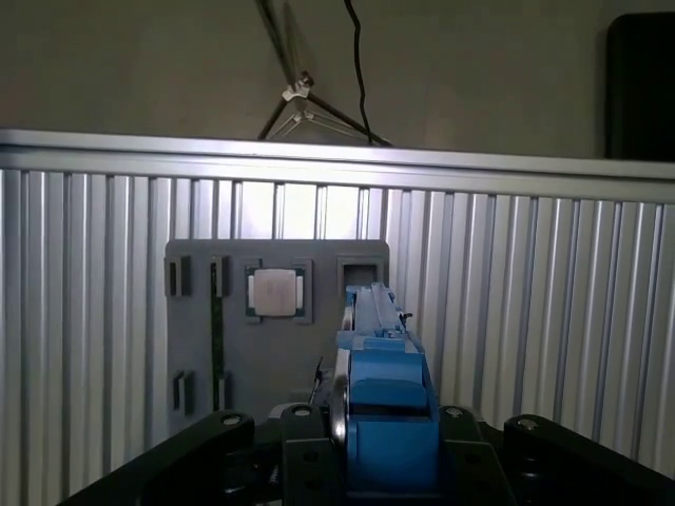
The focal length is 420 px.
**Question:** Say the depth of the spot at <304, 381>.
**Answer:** 388mm

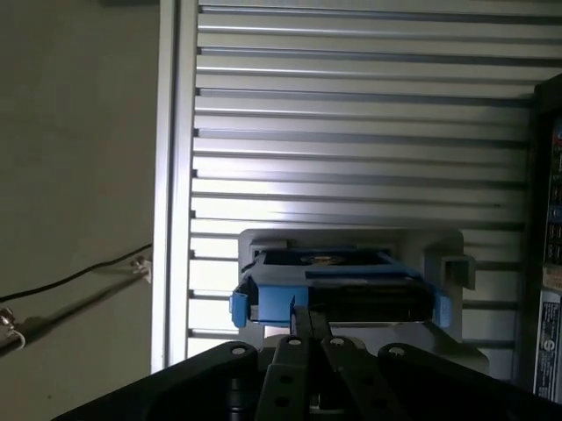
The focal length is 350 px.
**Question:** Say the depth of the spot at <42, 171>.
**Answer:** 1154mm

